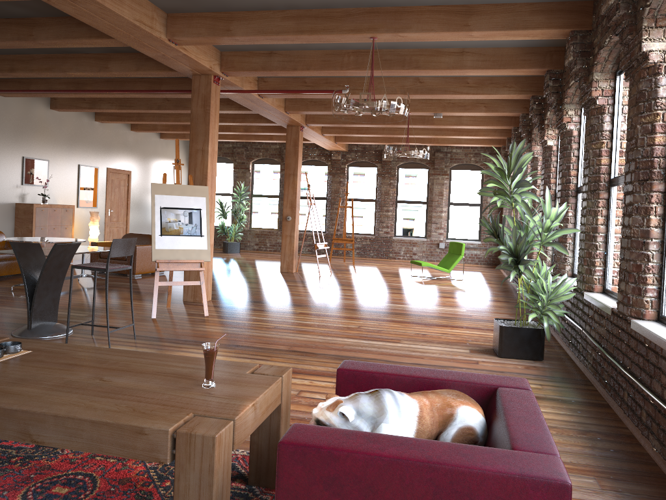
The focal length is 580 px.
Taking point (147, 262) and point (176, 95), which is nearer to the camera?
point (176, 95)

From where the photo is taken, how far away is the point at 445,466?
167cm

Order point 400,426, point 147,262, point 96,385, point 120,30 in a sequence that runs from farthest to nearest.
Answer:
1. point 147,262
2. point 120,30
3. point 96,385
4. point 400,426

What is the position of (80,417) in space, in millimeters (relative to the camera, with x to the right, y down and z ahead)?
(-887, 683, 2027)

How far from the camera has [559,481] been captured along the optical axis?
1.61 m

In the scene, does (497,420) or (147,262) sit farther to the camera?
(147,262)

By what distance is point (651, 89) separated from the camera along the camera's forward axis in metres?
3.88

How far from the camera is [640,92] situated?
3955 millimetres

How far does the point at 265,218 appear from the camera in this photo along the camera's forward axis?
57.3 ft

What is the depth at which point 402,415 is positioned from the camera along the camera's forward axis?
7.07 ft

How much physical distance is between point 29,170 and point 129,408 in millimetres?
10489

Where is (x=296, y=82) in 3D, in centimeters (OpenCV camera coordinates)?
(-57, -220, 901)

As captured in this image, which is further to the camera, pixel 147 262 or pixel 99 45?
pixel 147 262

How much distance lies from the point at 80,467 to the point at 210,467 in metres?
1.25

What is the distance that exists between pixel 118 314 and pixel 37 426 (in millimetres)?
4904

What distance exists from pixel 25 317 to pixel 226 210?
10.6 metres

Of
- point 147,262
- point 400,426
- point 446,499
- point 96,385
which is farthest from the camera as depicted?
point 147,262

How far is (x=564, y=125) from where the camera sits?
677cm

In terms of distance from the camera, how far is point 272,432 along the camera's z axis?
8.74 ft

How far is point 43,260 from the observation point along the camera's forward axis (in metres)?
5.80

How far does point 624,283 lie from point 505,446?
266cm

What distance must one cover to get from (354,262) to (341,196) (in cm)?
225

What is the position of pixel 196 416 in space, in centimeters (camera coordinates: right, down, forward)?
(-49, 70, 209)
